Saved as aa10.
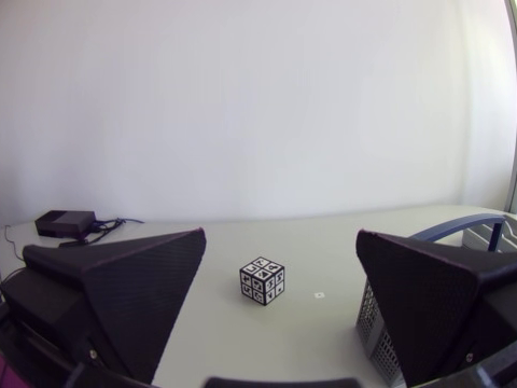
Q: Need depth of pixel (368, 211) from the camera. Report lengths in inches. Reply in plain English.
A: Depth: 32.6 inches.
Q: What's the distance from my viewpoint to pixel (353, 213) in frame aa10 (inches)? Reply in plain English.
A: It's about 32.5 inches away.
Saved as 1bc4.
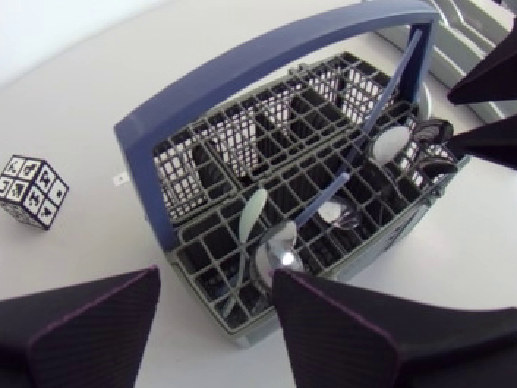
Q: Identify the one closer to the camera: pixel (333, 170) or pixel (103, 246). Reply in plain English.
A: Pixel (333, 170) is closer to the camera.
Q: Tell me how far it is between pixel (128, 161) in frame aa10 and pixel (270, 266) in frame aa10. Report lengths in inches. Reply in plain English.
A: About 22.9 inches apart.
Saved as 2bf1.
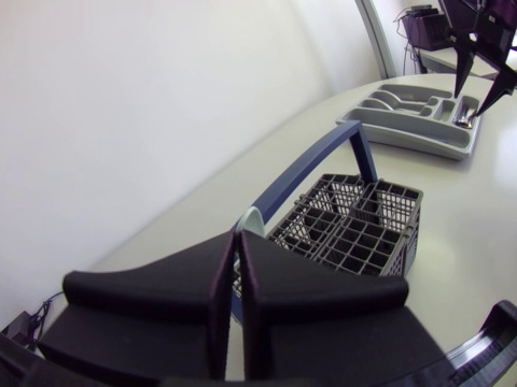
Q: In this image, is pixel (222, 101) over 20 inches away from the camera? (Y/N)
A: Y
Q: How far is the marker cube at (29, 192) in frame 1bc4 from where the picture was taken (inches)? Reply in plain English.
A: I'd estimate 11.4 inches.
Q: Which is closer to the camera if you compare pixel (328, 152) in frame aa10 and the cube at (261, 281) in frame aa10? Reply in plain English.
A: It looks like the cube at (261, 281) in frame aa10 is nearer.
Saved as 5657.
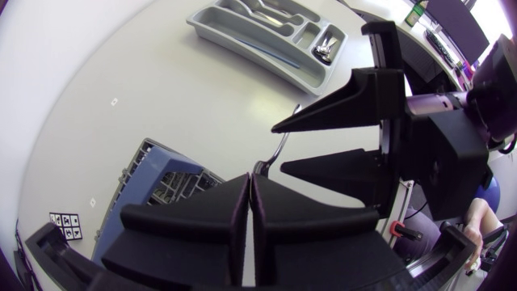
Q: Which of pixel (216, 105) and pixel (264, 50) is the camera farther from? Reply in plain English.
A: That would be pixel (264, 50).
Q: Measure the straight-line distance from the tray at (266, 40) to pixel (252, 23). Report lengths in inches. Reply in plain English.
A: The distance is about 2.2 inches.
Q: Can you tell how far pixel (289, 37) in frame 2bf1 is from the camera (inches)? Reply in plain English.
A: That's 31.7 inches.
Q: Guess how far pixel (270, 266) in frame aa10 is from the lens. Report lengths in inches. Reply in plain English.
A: Around 17.6 inches.
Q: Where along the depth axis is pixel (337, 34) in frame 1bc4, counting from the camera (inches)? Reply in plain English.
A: It's about 5.3 inches away.
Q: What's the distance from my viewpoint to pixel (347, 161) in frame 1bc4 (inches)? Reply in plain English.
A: Its depth is about 8.5 inches.
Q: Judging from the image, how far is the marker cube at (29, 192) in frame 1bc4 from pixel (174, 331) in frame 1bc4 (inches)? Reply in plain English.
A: About 8.2 inches.
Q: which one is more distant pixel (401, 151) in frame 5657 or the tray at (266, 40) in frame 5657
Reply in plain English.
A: The farther one is the tray at (266, 40) in frame 5657.
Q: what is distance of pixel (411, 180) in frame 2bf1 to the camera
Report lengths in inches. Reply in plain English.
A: About 15.8 inches.
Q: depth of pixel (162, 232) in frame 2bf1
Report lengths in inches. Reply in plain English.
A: Depth: 24.7 inches.
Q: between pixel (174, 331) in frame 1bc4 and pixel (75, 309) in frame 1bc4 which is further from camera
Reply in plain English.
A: Looks like pixel (174, 331) in frame 1bc4.
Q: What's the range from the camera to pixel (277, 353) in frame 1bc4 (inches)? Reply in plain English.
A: The depth is 10.3 inches.
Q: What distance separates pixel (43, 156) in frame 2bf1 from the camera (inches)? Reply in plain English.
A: About 18.8 inches from the camera.
